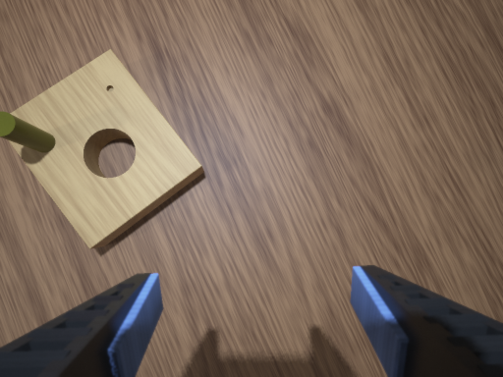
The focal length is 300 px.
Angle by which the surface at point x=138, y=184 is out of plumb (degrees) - 90°
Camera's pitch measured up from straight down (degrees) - 8°
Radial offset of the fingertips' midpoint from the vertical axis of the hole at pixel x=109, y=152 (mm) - 135 mm
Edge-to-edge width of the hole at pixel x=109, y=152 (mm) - 43 mm
